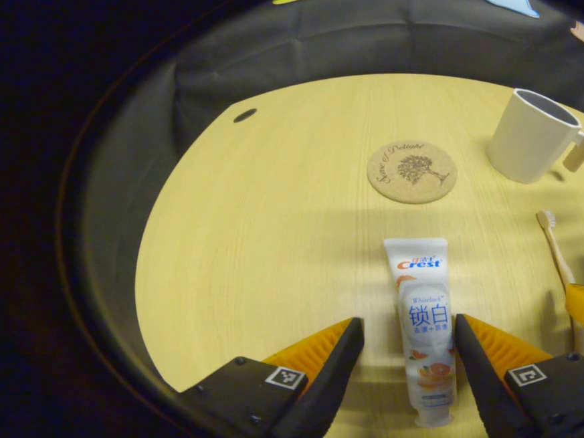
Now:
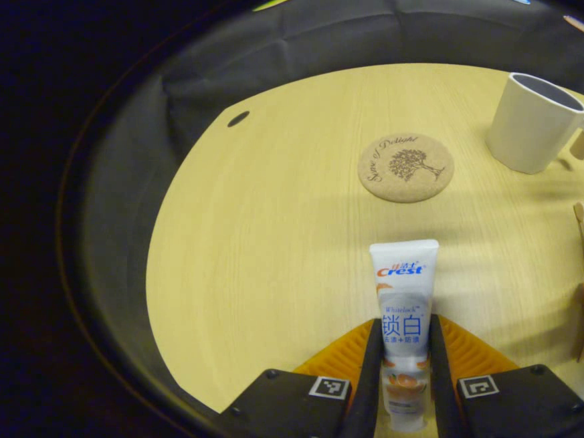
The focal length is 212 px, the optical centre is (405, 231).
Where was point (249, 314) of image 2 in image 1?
[247, 308]
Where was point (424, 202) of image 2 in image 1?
[430, 205]
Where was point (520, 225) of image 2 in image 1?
[517, 229]
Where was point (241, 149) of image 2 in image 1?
[248, 144]
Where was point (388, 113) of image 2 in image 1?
[395, 120]
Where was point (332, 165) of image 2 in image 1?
[341, 166]
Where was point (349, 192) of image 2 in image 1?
[358, 192]
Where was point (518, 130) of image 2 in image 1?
[518, 143]
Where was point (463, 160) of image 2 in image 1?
[465, 169]
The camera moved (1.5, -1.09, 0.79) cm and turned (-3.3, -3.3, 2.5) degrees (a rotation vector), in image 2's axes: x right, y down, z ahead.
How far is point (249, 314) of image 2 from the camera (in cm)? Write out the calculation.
Same point in image 1: (247, 308)
Lens distortion: too large to triangulate
Estimated depth ≈ 13.5 cm
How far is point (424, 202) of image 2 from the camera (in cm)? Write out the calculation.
Same point in image 1: (430, 205)
Lens distortion: small
With the camera's turn undone = (430, 205) rotated by (3.3, 3.3, -2.5) degrees = (441, 191)
Parallax in x = 441 - 424 = 17 px
Pixels from centre = 441 - 405 = 36 px
Depth = (focal length × move right - pixels from centre × move ahead) / parallax = (212 × 1.5 - 36 × 0.79) / 17 = (318 - 28.44) / 17 = 289.56 / 17 = 17.0 cm
